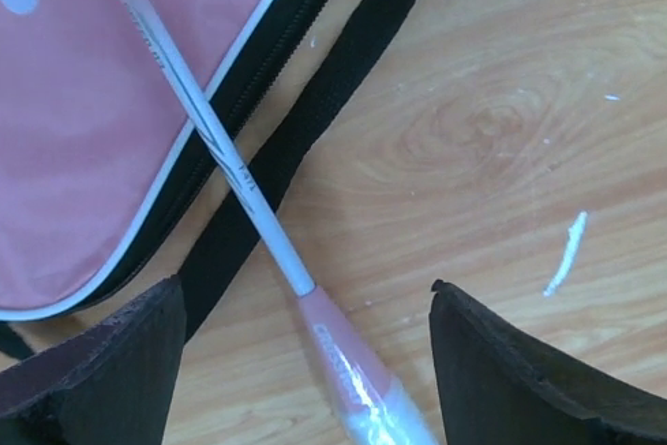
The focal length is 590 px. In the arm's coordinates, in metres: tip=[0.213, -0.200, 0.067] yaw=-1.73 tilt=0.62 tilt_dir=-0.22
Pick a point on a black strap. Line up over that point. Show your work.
Black strap: at (223, 247)
Spot straight below the gripper: (301, 249)
Offset right in the image ~ -0.026 m
Offset up in the image ~ -0.003 m
Image right, in the arm's axes = (cos(yaw), sin(yaw)) = (cos(-1.73), sin(-1.73)) = (-0.159, -0.987)
Image up, in the arm's axes = (-sin(yaw), cos(yaw)) = (0.987, -0.159)
Move = offset right * image right + offset up * image up = -0.026 * (-0.159, -0.987) + (-0.003) * (0.987, -0.159) = (0.001, 0.026) m
New position = tip + move = (0.213, -0.200) + (0.001, 0.026) = (0.214, -0.174) m
Distance to move = sqrt(0.001**2 + 0.026**2) = 0.026 m
Lined up to begin with (within 0.02 m)? 0.026 >= 0.02, so no
